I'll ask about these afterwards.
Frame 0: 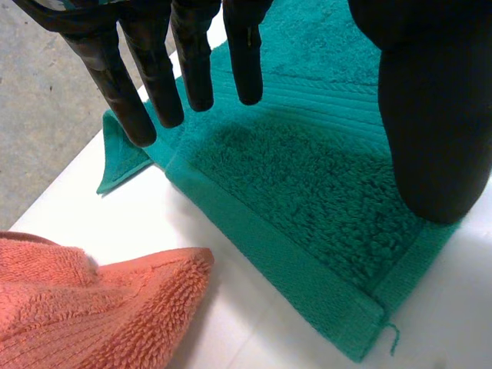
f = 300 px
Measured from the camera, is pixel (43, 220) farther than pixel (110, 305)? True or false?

true

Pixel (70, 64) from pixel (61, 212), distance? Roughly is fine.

0.30 m

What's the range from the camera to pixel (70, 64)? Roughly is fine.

0.51 m

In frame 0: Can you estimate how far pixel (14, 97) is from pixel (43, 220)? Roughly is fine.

0.24 m

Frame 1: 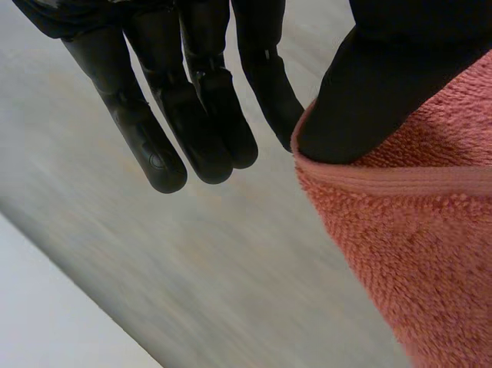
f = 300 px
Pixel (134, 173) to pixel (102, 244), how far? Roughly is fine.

0.14 m

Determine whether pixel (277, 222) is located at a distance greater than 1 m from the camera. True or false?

false

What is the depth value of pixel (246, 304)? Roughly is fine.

0.51 m

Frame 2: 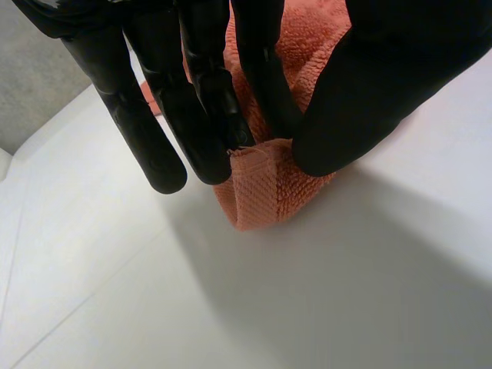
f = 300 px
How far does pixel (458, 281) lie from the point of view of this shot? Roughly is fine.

0.10 m

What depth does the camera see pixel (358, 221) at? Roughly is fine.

0.12 m

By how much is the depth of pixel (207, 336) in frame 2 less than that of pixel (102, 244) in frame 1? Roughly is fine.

0.42 m

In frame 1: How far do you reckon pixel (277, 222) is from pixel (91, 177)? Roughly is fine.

0.35 m

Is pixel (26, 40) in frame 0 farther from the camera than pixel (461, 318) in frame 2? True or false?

true

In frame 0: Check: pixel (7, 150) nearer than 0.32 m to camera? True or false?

false

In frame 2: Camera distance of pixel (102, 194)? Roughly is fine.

0.24 m

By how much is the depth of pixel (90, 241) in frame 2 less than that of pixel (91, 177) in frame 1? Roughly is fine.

0.34 m

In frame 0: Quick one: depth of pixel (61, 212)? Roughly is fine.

0.35 m

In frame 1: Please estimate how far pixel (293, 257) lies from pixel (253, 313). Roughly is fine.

0.12 m

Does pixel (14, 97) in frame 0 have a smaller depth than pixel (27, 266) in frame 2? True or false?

false

